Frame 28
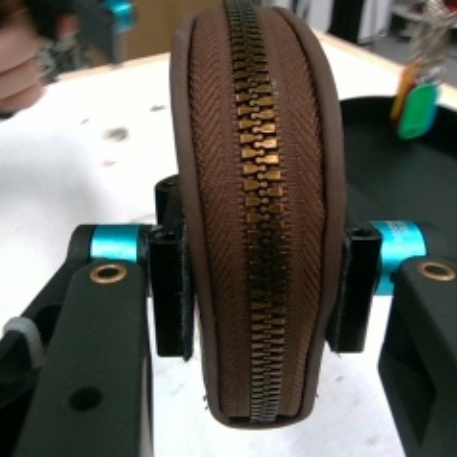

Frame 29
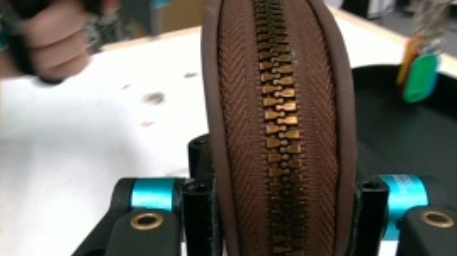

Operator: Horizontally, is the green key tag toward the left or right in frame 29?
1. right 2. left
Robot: 1
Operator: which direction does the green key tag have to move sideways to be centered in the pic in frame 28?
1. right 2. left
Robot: 2
